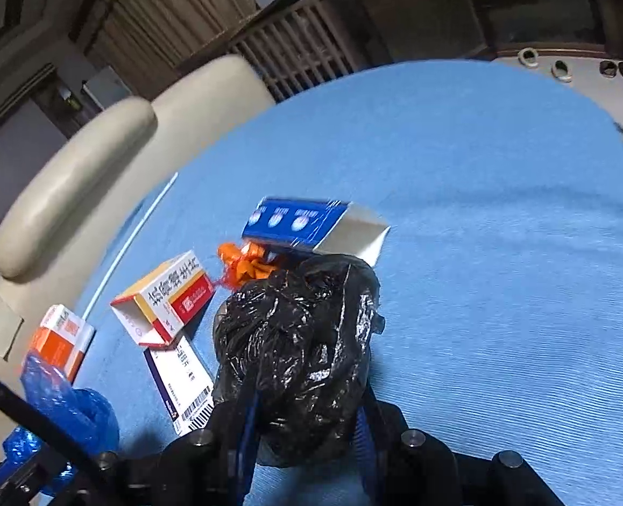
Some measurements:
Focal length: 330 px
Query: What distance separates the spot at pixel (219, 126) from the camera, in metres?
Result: Around 0.82 m
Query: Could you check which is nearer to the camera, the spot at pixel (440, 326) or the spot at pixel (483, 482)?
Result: The spot at pixel (483, 482)
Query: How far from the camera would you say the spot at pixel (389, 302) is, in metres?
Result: Around 0.20 m
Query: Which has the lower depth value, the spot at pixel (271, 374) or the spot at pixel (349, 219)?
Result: The spot at pixel (271, 374)
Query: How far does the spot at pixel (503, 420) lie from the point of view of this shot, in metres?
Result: Around 0.12 m
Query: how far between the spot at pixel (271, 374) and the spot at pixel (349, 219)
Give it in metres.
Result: Around 0.12 m
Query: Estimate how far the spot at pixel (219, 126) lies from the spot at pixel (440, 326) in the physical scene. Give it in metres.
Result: Around 0.82 m
